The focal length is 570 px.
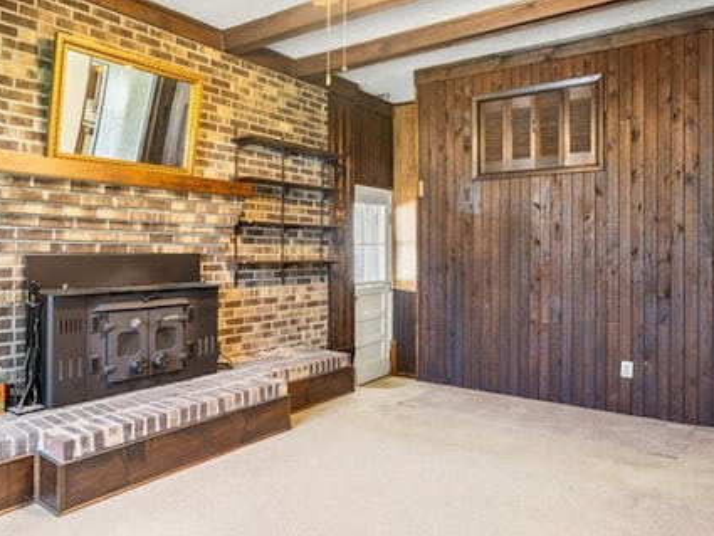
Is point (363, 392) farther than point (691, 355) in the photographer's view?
Yes

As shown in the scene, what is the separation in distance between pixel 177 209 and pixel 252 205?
2.69ft

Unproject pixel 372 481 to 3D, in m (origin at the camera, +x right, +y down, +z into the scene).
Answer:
(0.07, 1.11, 3.03)

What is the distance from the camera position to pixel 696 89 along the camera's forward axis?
415 centimetres

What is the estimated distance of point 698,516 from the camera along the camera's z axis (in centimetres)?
278

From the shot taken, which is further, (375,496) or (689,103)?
(689,103)

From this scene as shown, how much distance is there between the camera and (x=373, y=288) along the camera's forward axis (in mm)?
6088

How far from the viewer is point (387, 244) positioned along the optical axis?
6.24 meters

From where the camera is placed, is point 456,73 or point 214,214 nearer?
point 214,214

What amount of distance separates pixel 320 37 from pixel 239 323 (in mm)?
2347

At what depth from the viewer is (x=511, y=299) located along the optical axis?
4.93 m

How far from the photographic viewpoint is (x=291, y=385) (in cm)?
419

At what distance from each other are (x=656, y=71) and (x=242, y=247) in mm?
3339

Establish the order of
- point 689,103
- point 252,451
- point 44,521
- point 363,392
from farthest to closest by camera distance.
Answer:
point 363,392, point 689,103, point 252,451, point 44,521

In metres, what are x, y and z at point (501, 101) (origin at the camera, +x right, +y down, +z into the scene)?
(1.22, -1.42, 4.92)

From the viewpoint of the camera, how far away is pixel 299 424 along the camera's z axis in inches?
155

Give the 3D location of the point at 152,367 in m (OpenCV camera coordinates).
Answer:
(-1.27, 0.61, 3.44)

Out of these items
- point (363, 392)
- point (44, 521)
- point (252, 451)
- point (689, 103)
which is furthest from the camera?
point (363, 392)

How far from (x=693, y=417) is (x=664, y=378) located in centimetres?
30

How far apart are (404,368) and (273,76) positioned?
339cm

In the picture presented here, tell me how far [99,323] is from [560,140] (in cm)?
367

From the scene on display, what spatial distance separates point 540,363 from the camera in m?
4.82

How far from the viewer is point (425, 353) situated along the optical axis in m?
5.41
